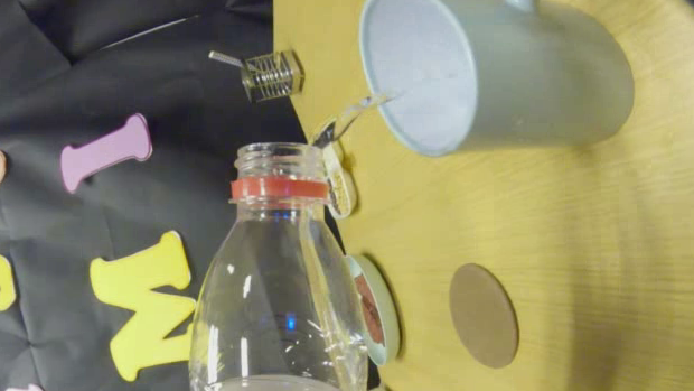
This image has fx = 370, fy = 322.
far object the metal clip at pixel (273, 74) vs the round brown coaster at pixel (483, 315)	the metal clip
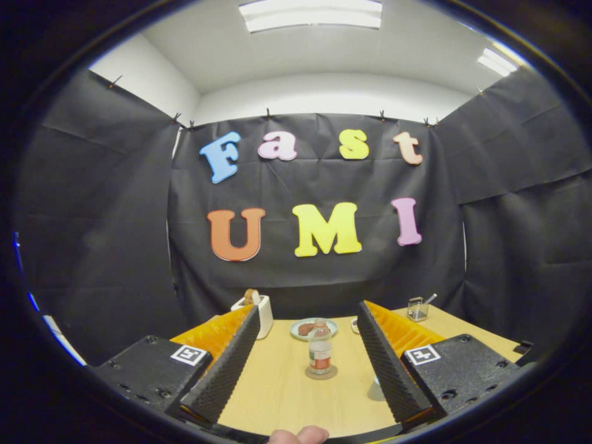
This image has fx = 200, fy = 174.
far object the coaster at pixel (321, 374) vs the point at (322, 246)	the point at (322, 246)
